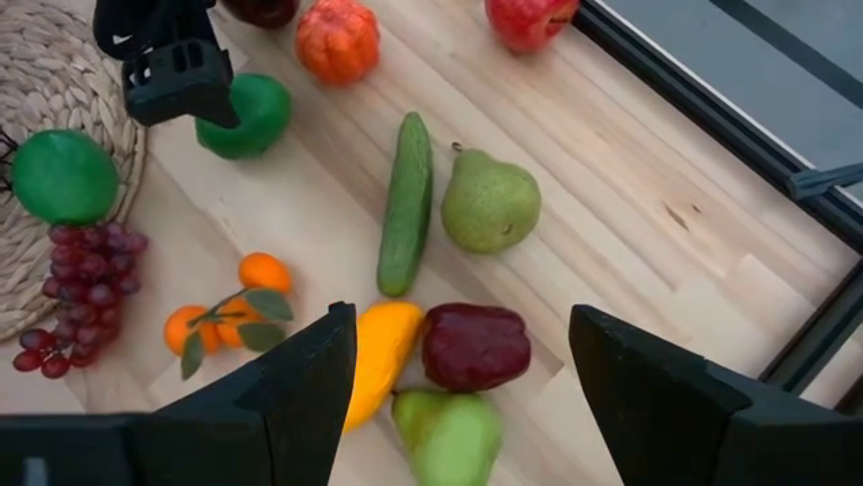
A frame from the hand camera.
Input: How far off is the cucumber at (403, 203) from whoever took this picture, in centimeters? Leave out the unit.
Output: 36.8
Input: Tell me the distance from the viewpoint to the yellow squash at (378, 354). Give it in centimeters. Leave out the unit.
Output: 33.0
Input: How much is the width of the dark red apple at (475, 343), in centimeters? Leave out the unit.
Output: 8.0
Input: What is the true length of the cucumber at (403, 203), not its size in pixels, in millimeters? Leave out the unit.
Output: 159
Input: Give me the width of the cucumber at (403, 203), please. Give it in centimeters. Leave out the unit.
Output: 3.9
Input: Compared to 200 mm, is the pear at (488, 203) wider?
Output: No
